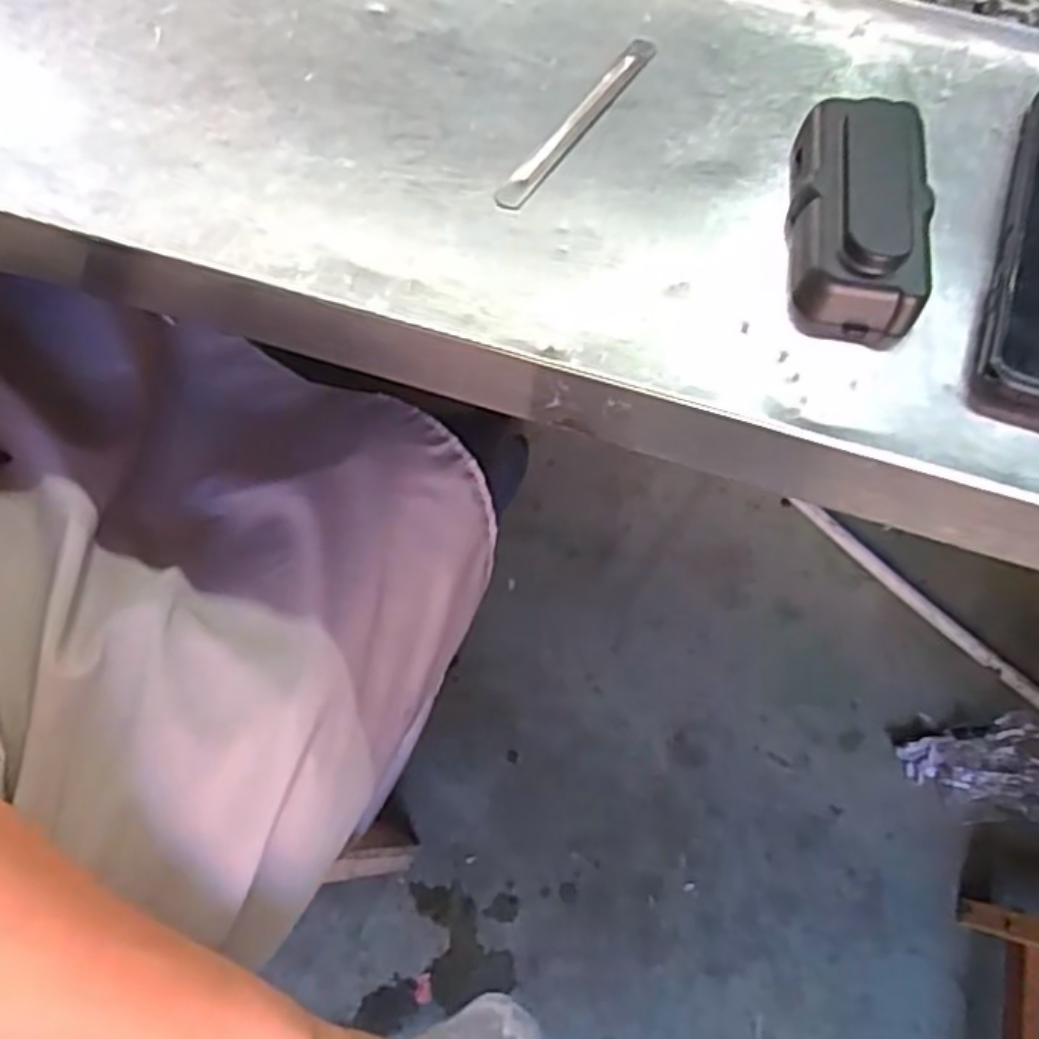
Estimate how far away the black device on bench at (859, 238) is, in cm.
35.3
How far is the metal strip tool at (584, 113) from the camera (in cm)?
39.2
